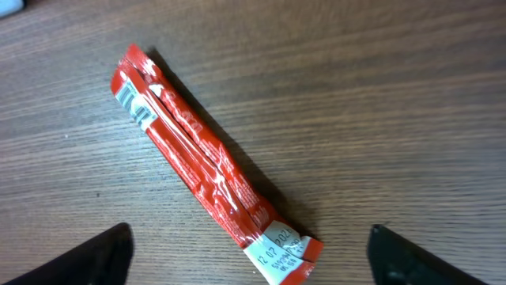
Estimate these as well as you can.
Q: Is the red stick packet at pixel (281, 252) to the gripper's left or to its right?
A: Right
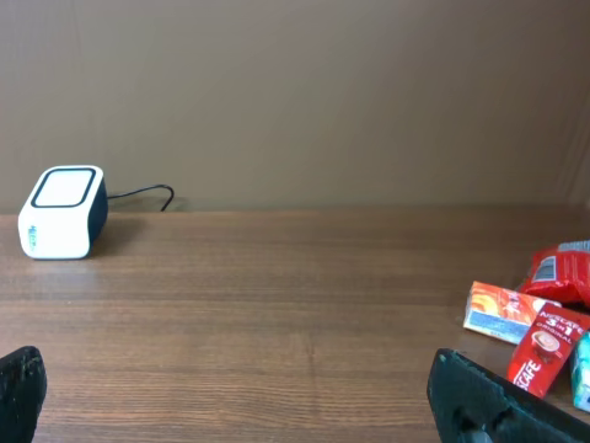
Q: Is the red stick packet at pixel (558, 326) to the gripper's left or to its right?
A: Right
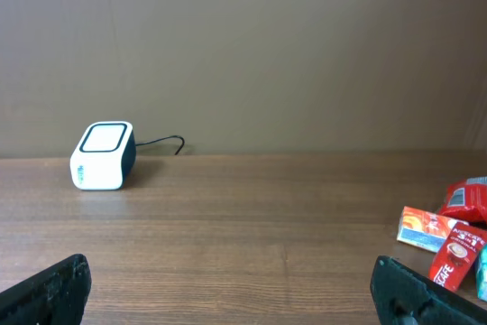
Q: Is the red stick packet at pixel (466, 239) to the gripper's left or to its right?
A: Right
